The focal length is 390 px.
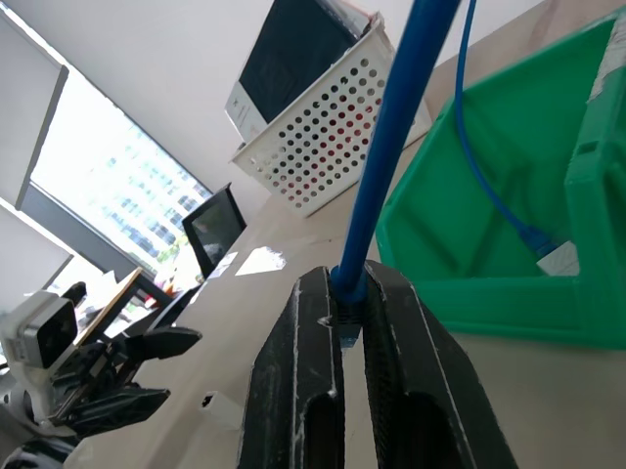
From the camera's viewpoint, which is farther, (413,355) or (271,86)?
(271,86)

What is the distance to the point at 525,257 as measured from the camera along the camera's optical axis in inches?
8.60

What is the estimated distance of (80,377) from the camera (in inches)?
11.43

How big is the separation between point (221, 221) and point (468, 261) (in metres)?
0.878

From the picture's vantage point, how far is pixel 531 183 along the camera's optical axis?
250 millimetres

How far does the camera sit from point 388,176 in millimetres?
66

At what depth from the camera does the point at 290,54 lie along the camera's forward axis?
477 millimetres

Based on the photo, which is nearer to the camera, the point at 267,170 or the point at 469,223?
the point at 469,223

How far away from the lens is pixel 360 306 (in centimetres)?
8.7

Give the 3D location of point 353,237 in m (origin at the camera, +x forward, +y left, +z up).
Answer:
(0.076, -0.009, -0.001)

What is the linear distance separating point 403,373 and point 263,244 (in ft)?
1.848

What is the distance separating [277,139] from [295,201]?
90 millimetres

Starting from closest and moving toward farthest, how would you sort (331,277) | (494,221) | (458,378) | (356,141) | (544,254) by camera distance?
(458,378), (331,277), (544,254), (494,221), (356,141)

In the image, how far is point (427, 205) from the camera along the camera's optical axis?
0.759 feet

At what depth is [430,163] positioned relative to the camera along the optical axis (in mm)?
240

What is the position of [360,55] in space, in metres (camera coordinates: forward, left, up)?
(0.399, -0.055, 0.188)

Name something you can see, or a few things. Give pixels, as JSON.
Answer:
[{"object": "blue cable", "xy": [392, 126]}]

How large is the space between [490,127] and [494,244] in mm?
84
